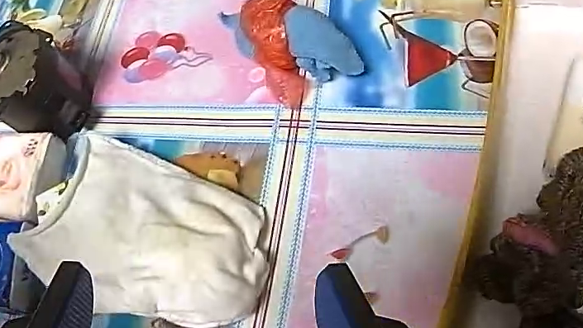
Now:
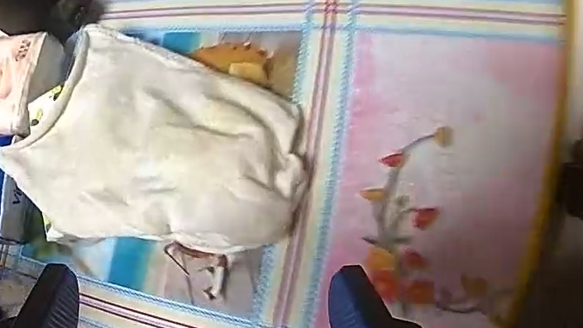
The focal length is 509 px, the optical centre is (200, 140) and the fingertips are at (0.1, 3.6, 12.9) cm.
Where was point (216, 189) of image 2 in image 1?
[195, 279]
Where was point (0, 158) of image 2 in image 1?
[13, 243]
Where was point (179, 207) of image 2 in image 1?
[165, 292]
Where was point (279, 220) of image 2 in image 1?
[246, 302]
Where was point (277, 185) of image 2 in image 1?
[244, 275]
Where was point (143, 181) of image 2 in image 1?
[135, 269]
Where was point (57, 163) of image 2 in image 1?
[63, 251]
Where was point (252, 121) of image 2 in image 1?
[225, 222]
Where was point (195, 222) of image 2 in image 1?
[177, 304]
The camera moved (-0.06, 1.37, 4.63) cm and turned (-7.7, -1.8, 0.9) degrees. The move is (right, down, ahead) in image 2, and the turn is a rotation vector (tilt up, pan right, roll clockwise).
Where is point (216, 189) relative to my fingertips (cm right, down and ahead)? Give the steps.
Match in image 1: (195, 279)
Lens distortion: too large to triangulate
Depth ≈ 18.2 cm
Right of the camera = (x - centre x) * depth / focal length = (216 - 200) * 18.2 / 509 = 0.6 cm
Down from the camera = (y - centre y) * depth / focal length = (189 - 140) * 18.2 / 509 = 1.8 cm
Offset = (right, down, depth) - fingertips = (0.6, 1.8, 18.2) - (0.1, 3.6, 12.9) = (0.5, -1.8, 5.3) cm
Between the fingers? no
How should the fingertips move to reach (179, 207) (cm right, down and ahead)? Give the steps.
Match in image 1: (165, 292)
Lens distortion: too large to triangulate
Depth ≈ 18.5 cm
Right of the camera = (x - centre x) * depth / focal length = (179 - 200) * 18.5 / 509 = -0.8 cm
Down from the camera = (y - centre y) * depth / focal length = (207 - 140) * 18.5 / 509 = 2.4 cm
Offset = (right, down, depth) - fingertips = (-0.8, 2.4, 18.5) - (0.1, 3.6, 12.9) = (-0.9, -1.2, 5.6) cm
Between the fingers? no
